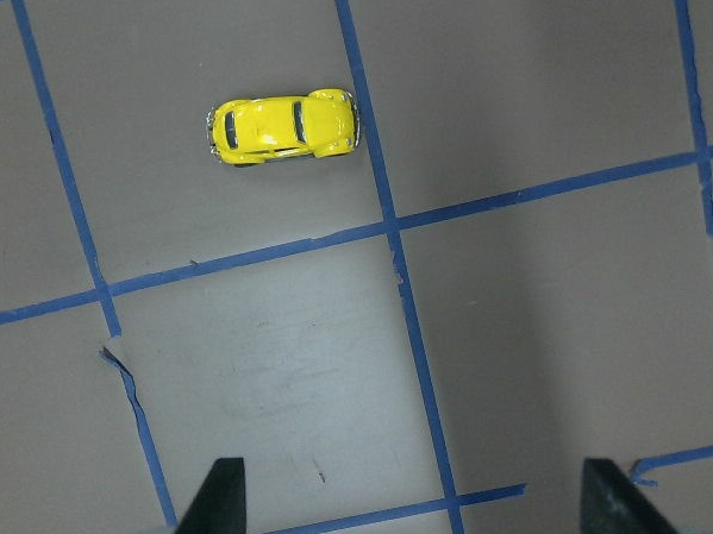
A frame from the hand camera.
### Depth of the point at x=469, y=154 from the viewer (inches)? Round it. Format: JSON
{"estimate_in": 17}

### Check whether the distance from the camera to the point at x=292, y=339 is below 12 inches. Format: JSON
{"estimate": false}

### Ranking the point at x=627, y=27 and the point at x=116, y=387 by distance from the camera, which comes out farther? Format: JSON
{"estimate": "point at x=116, y=387"}

### Distance of the point at x=47, y=205 from the lens (inches)? Round it. Format: JSON
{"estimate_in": 18}

### What's the camera depth reading for the point at x=142, y=139 (inches)? Round it. Format: JSON
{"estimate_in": 17}

